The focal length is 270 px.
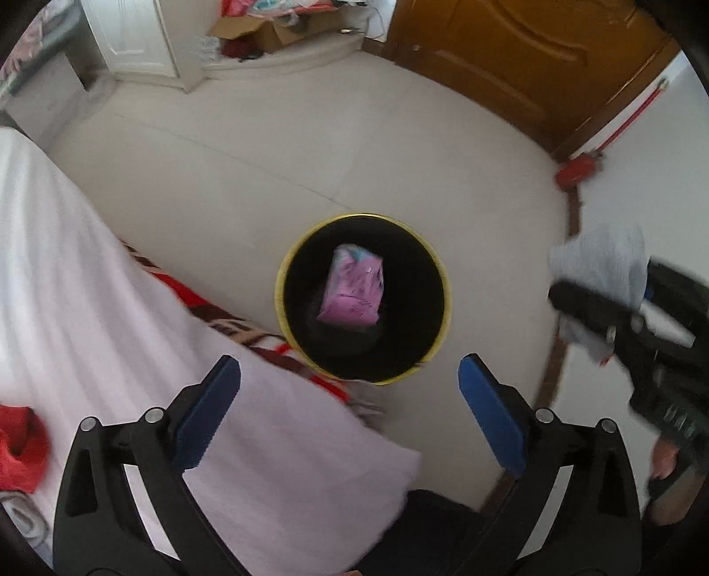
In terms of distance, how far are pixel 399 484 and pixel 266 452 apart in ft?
0.346

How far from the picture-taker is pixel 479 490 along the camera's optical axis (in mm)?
537

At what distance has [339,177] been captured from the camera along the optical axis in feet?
2.283

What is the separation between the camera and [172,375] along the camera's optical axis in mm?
121

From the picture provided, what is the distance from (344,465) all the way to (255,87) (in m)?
1.051

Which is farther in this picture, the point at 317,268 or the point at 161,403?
the point at 317,268

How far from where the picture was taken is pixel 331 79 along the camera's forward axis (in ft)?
2.596

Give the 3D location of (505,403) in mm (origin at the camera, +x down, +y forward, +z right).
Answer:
(40, 72, 52)

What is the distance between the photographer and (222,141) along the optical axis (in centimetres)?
68.0

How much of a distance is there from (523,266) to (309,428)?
81.9 centimetres

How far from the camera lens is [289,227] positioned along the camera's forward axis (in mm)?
645

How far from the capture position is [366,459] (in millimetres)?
144

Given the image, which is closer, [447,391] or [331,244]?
[331,244]

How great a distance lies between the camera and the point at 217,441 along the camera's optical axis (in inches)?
4.27

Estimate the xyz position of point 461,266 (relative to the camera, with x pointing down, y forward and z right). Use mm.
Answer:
(-40, 685, 301)

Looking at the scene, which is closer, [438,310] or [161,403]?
[161,403]

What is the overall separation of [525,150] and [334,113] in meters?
0.780

